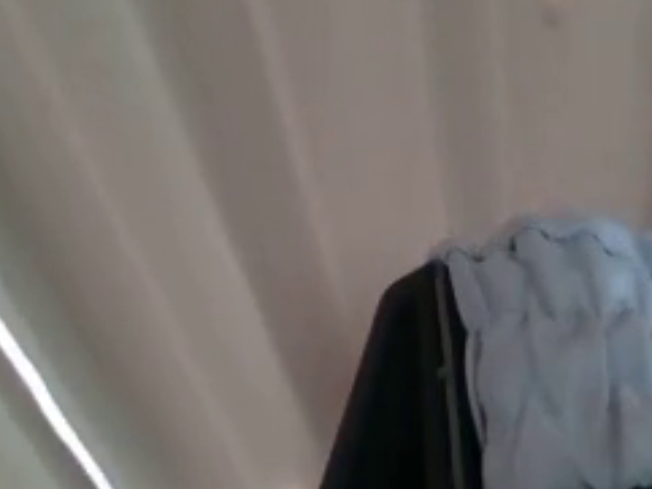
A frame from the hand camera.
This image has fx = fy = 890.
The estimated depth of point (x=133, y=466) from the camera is 906 millimetres.
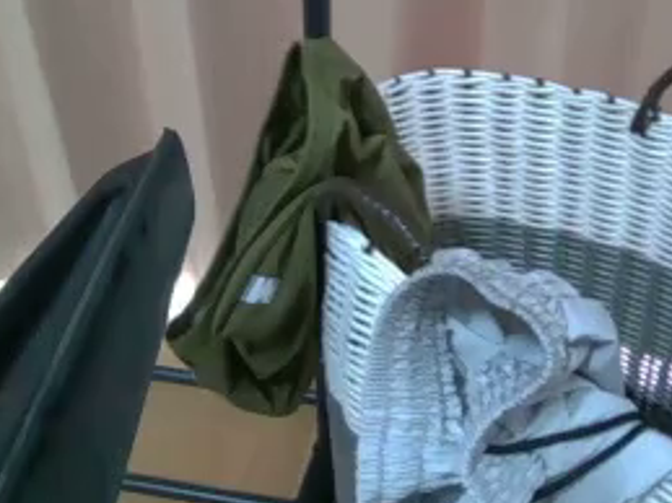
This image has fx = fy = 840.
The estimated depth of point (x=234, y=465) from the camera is 905 millimetres.
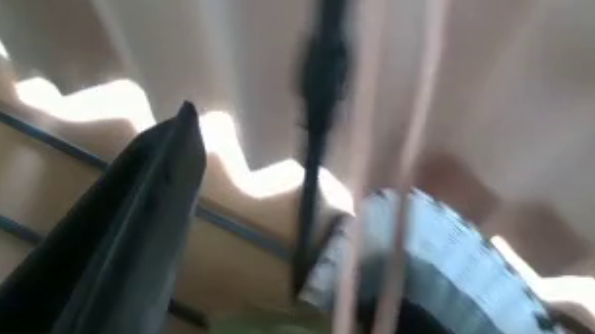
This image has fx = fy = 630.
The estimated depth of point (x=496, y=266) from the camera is 682 millimetres.
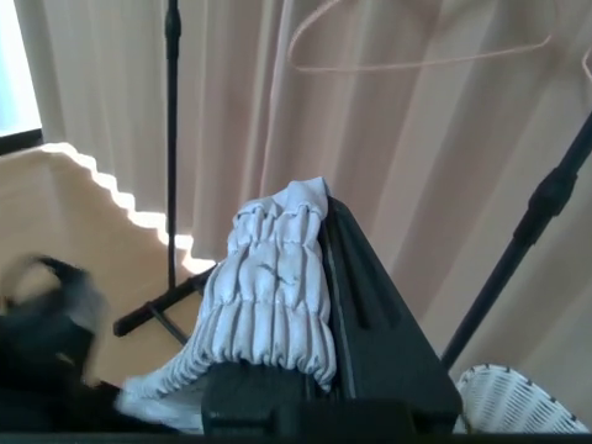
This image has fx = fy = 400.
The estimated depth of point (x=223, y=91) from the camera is 894 millimetres.
